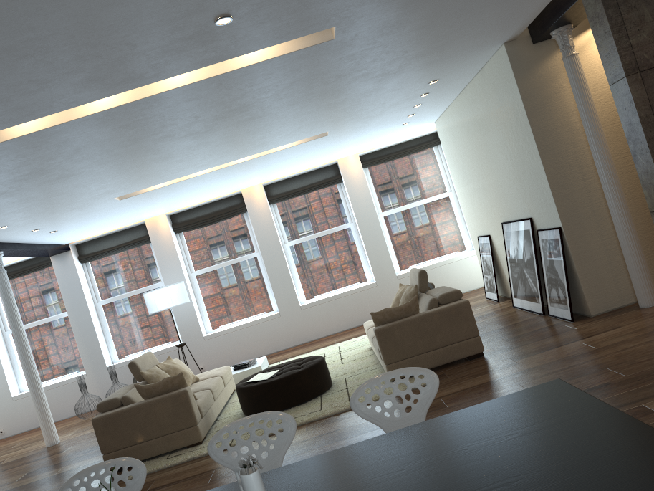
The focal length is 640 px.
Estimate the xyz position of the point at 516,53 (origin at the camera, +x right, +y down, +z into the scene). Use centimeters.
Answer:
(198, -201, 663)

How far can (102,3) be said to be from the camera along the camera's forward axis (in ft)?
10.4

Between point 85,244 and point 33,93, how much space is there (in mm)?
8265

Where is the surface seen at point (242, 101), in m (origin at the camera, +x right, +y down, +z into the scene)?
(-0.76, -1.30, 5.73)

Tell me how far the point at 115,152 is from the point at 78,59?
2436 mm

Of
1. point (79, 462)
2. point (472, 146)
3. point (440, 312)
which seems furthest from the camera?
point (472, 146)

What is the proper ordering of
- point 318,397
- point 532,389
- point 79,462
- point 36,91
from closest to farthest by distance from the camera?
point 532,389, point 36,91, point 318,397, point 79,462

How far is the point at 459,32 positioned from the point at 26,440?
9.27 m

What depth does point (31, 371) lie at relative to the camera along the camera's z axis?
9134 mm

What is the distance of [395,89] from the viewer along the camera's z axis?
23.8 feet

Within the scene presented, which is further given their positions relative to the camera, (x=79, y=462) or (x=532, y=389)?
(x=79, y=462)

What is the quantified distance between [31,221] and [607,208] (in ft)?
22.8

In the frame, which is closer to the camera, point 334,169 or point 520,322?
point 520,322

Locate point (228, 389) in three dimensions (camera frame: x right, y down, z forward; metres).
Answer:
(-1.29, 1.87, 8.27)

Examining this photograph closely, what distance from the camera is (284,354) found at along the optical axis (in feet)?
36.1

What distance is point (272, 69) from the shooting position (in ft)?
16.7

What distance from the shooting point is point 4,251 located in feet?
30.7

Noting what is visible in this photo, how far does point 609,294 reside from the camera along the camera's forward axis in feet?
21.7

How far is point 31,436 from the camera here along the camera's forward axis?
1062cm

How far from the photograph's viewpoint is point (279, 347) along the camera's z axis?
37.9 ft

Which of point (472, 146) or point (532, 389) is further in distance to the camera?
point (472, 146)

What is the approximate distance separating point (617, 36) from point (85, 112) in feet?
13.0

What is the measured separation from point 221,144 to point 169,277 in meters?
4.94
